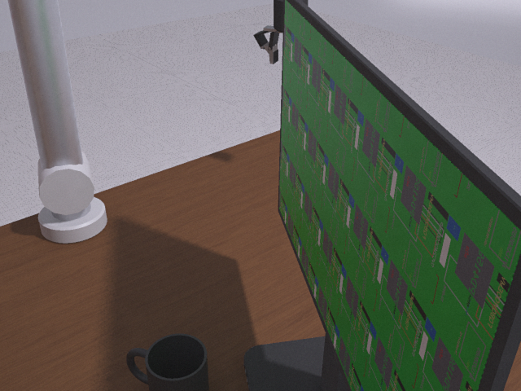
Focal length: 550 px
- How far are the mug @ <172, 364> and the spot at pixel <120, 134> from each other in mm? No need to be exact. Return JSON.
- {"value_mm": 2809}
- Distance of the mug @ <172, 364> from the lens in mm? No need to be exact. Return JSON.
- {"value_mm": 708}
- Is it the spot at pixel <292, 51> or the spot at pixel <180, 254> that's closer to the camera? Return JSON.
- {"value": "spot at pixel <292, 51>"}
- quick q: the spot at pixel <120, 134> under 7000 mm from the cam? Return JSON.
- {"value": true}
